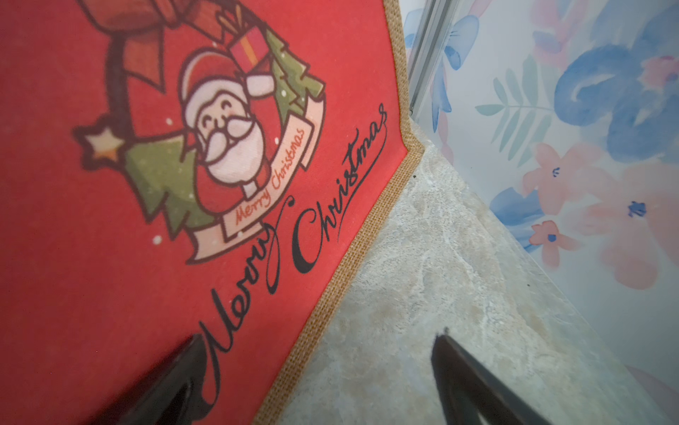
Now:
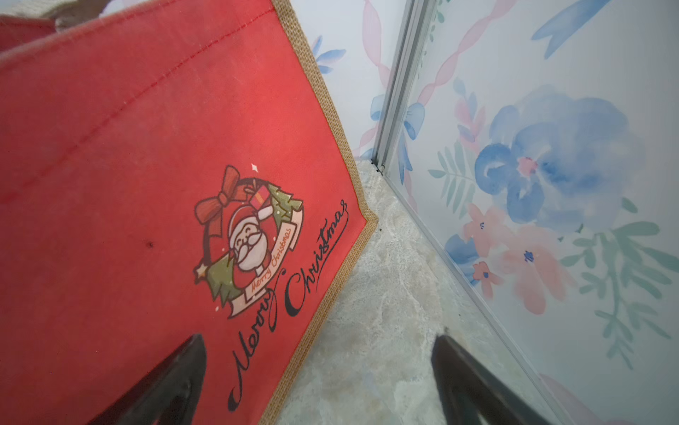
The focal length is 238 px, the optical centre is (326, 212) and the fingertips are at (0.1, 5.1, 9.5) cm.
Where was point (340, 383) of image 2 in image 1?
[369, 371]
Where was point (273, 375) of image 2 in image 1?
[272, 358]
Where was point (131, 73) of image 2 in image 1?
out of view
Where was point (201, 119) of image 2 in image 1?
out of view
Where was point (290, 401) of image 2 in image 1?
[297, 394]
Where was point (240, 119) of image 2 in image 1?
out of view
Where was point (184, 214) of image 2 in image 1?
out of view
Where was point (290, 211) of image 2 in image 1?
[305, 98]
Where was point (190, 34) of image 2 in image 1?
out of view
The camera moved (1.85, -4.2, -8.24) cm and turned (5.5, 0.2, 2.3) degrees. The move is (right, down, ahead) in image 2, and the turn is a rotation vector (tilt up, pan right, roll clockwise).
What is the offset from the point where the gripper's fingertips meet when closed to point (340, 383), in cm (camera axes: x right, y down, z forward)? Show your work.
Match in image 1: (369, 371)
Lens distortion: small
Corrected for the turn = (369, 371) rotated by (-5.5, -0.2, -2.3) degrees = (379, 404)
Parallax in x = 379 - 340 = 39 px
Pixels from centre = 379 - 326 = 53 px
Depth = (focal length × move right - pixels from centre × move ahead) / parallax = (238 × 1.85 - 53 × (-8.24)) / 39 = (440.3 - (-436.72)) / 39 = 877.02 / 39 = 22.5 cm
Right of the camera ≈ 1.4 cm
Down from the camera ≈ 15.1 cm
Offset = (right, down, depth) - fingertips = (1.4, 15.1, 22.5) - (0.1, 5.1, 9.5) = (1.3, 10.0, 13.0) cm
Would closing now pinch that exact spot? no
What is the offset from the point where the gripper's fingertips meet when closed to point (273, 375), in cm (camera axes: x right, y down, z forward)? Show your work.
Match in image 1: (272, 358)
Lens distortion: small, but non-square pixels can throw off triangulation
Depth ≈ 21.1 cm
Right of the camera ≈ -4.7 cm
Down from the camera ≈ 13.5 cm
Offset = (right, down, depth) - fingertips = (-4.7, 13.5, 21.1) - (0.1, 5.1, 9.5) = (-4.8, 8.4, 11.6) cm
Would closing now pinch that exact spot? no
